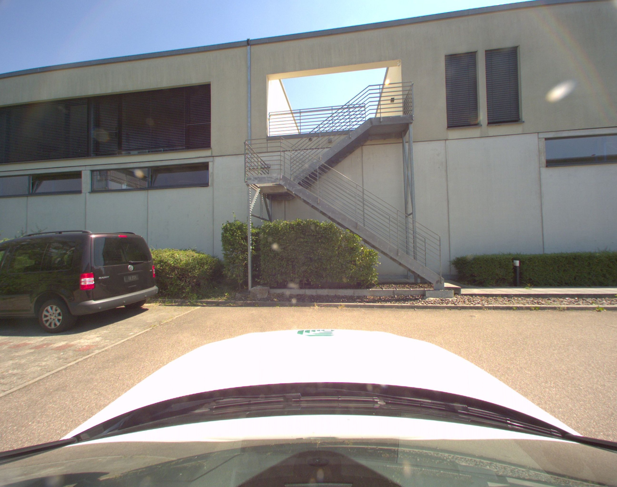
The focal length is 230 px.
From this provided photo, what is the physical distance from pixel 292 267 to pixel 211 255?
14.2 feet

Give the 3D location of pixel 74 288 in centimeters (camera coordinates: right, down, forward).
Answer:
(-429, 83, 416)

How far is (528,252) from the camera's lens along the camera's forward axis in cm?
764

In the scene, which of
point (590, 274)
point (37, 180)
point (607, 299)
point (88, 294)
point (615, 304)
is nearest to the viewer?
point (88, 294)

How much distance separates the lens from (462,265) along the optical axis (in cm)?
720

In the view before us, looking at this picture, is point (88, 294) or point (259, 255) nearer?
point (88, 294)

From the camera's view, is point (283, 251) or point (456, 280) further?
point (456, 280)

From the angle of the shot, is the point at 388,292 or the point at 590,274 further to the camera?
the point at 590,274

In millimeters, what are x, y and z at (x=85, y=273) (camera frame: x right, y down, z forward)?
(-4269, 587, 4326)

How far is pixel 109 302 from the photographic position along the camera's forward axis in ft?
14.4

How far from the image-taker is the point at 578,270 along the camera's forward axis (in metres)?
6.38

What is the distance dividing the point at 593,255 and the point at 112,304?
11.7 metres

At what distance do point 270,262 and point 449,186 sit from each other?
21.6ft

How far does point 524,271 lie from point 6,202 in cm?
2010

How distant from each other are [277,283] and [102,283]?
12.3 ft

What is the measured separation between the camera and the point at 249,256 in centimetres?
657

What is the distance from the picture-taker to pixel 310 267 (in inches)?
246

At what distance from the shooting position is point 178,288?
6.52 meters

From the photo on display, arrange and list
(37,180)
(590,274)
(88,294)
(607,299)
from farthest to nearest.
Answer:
1. (37,180)
2. (590,274)
3. (607,299)
4. (88,294)

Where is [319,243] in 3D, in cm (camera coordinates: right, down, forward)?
(19, 3, 615)

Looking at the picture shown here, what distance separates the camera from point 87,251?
435 cm

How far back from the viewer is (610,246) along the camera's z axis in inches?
289

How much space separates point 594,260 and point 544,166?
323 centimetres
